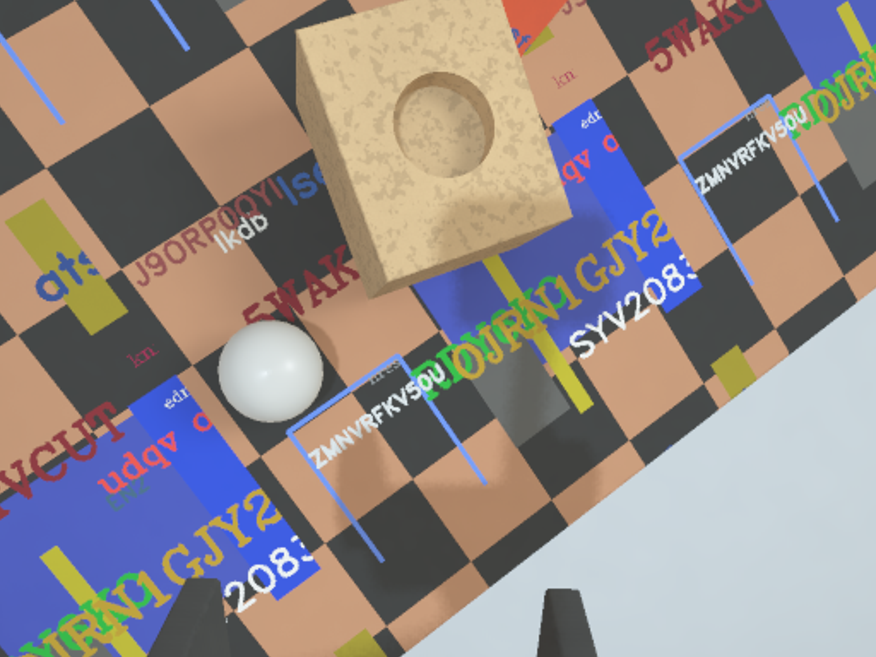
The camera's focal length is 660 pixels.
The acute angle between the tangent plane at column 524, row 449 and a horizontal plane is 0 deg.
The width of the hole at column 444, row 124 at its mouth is 4 centimeters.
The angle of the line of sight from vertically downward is 13 deg.
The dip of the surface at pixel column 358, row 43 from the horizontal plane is 0 deg.
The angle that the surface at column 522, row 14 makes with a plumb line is 90 deg.
